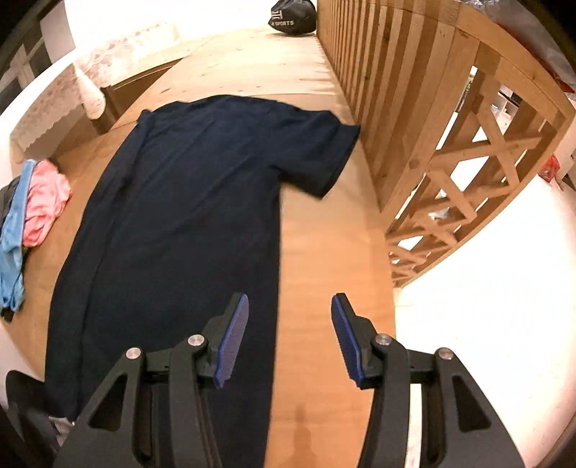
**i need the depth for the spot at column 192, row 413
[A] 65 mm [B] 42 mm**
[B] 42 mm

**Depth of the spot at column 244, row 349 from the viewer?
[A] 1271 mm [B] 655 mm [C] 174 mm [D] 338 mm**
[C] 174 mm

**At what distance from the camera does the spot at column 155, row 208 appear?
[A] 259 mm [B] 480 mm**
[A] 259 mm

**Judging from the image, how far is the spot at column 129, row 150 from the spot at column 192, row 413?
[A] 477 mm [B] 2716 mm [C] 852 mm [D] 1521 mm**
[A] 477 mm

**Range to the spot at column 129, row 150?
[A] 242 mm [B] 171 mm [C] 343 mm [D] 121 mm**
[C] 343 mm

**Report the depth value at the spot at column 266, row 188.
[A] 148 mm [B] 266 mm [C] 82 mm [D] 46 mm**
[B] 266 mm

